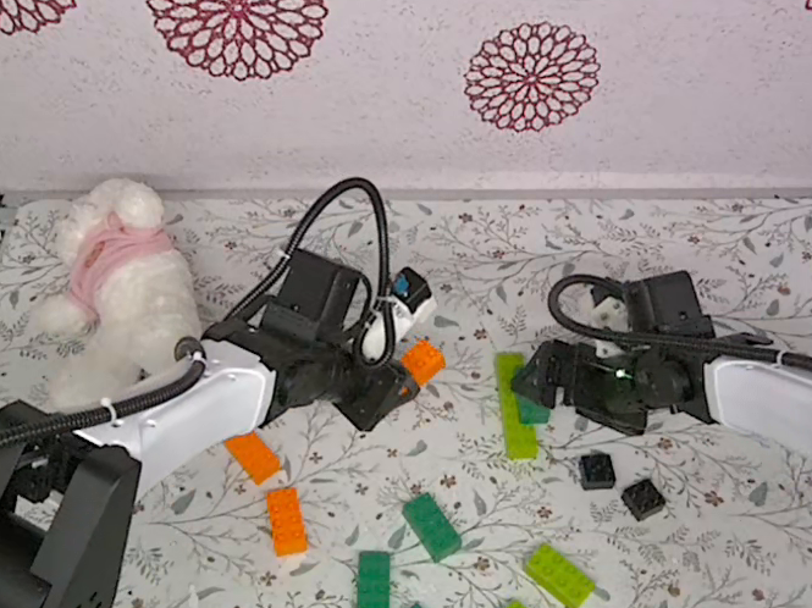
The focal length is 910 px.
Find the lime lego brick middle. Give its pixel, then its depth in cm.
(552, 571), 89.1 cm
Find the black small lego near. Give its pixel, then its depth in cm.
(644, 499), 94.1 cm
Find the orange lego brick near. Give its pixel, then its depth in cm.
(291, 537), 91.5 cm
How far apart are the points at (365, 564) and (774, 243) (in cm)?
68.9
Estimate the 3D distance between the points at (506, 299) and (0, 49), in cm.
68.6
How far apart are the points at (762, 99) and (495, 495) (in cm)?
62.2
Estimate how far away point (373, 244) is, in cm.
118.6
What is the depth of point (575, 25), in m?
1.091
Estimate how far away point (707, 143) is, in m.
1.228
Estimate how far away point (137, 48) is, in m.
1.099
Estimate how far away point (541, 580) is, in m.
0.892
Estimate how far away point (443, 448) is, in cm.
99.7
